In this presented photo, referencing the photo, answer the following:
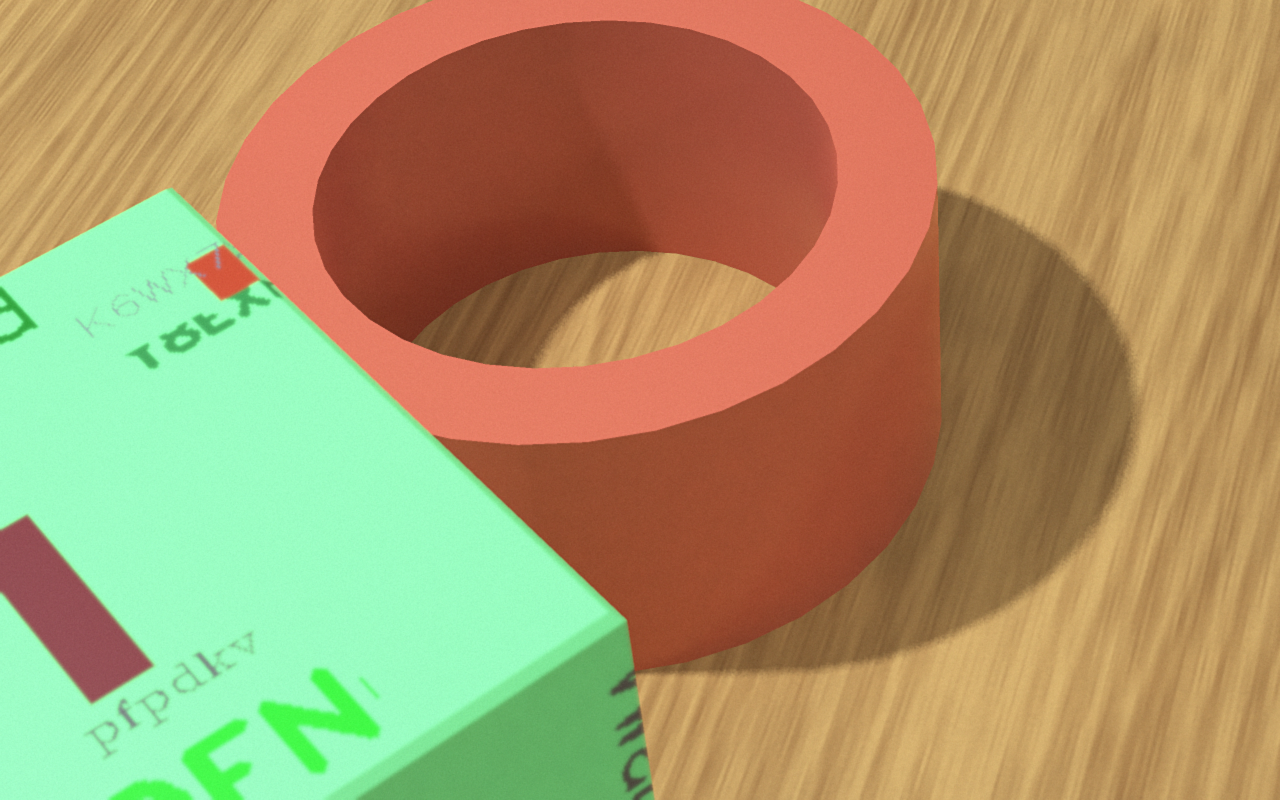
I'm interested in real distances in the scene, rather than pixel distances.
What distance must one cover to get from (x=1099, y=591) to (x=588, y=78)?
4.46 inches

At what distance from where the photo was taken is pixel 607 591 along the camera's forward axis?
35.0 centimetres

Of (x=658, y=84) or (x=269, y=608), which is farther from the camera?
(x=658, y=84)

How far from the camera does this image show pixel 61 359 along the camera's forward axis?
19.3cm

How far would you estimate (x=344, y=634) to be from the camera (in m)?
0.171

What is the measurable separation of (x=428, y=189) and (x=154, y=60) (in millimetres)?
98

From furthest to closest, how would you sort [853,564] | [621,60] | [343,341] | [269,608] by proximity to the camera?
[621,60]
[853,564]
[343,341]
[269,608]

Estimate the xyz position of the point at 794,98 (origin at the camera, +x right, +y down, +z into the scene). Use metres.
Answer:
(0.023, -0.045, 0.380)

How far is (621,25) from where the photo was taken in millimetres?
392

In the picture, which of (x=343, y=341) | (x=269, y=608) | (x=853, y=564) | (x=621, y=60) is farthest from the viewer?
(x=621, y=60)

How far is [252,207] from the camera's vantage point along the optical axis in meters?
0.369

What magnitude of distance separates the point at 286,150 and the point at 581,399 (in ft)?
0.236

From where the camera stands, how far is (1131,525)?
1.225 ft

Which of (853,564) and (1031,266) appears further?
(1031,266)

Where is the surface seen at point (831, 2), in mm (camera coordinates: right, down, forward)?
(35, -73, 469)

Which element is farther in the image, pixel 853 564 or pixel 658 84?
pixel 658 84

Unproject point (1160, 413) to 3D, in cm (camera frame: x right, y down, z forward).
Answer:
(8.0, 0.2, 38.8)

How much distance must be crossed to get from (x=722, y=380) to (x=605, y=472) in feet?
0.064

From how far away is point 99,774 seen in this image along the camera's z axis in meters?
0.165

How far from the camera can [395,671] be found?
16.8cm

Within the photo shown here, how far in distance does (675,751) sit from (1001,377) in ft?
0.282

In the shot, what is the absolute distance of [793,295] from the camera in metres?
0.345

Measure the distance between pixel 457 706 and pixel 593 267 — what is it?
0.262m
